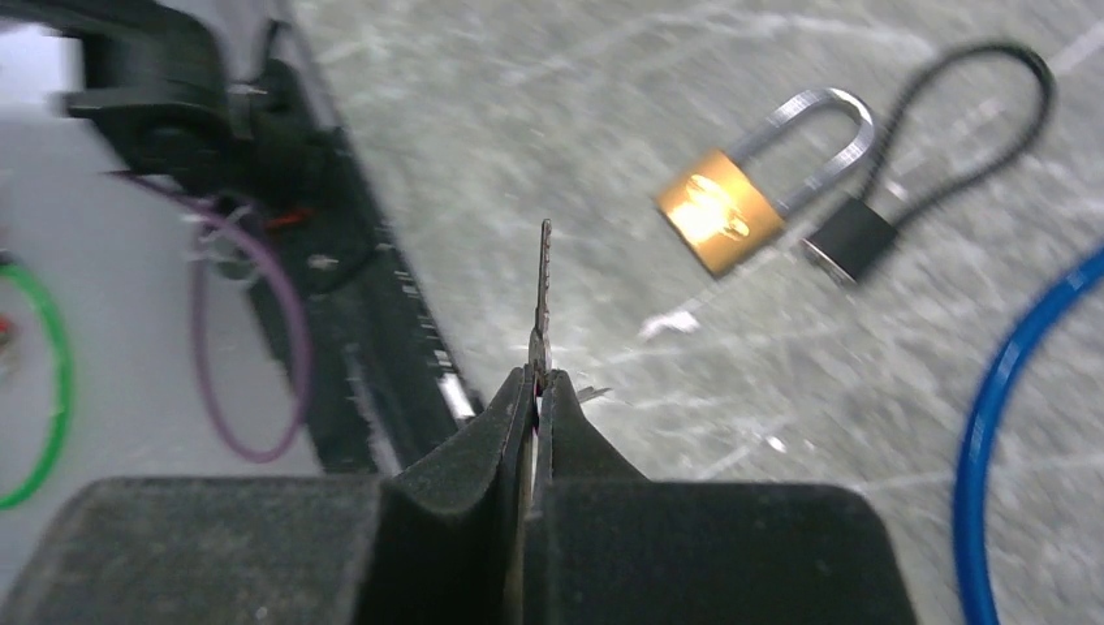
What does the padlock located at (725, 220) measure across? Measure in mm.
52 millimeters.
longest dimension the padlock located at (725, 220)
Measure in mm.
118 millimeters.
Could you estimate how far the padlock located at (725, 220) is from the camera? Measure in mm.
299 millimeters.
